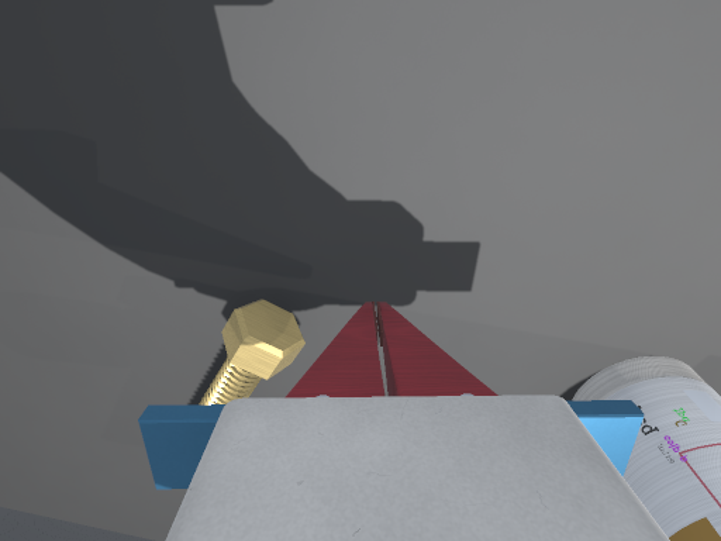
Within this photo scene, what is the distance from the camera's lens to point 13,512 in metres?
1.810

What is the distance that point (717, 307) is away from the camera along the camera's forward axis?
0.623 ft

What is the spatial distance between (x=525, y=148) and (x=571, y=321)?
93 millimetres

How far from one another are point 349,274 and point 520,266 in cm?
7.9

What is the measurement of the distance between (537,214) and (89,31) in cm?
18.3

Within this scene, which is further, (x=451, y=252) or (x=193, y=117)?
(x=451, y=252)

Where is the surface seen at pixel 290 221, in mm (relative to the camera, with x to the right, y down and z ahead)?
(-30, -21, 171)

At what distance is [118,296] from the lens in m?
0.191

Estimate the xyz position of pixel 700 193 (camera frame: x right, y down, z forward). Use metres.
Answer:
(0.141, -0.032, 0.162)

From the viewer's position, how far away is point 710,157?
0.155 metres

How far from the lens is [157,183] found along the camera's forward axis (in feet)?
0.536

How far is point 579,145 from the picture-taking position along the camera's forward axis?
0.154m

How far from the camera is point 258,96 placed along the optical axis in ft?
0.481

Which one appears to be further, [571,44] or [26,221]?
[26,221]

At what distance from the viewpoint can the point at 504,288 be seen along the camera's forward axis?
7.32 inches

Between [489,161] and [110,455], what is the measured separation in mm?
283

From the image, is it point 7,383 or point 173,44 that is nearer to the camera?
point 173,44
